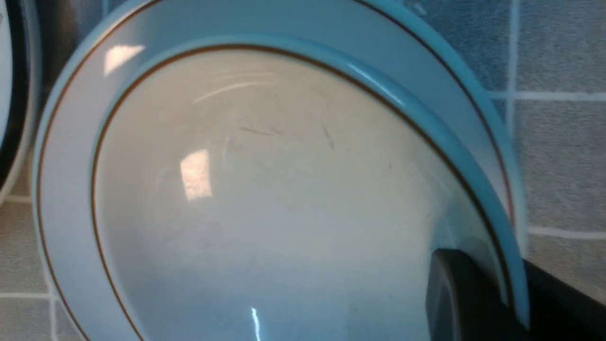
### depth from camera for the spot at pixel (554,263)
about 15.1 cm

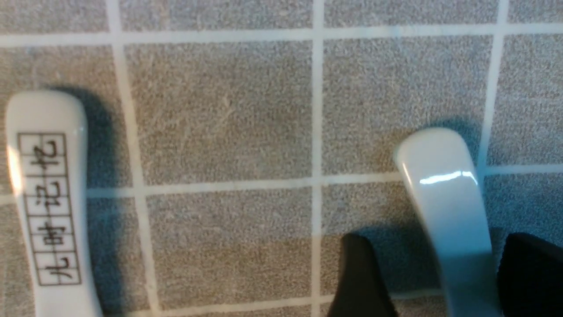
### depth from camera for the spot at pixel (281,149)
about 10.3 cm

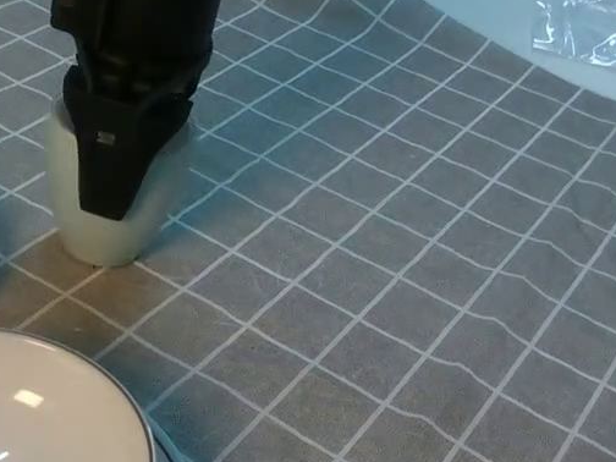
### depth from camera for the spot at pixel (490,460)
about 51.6 cm

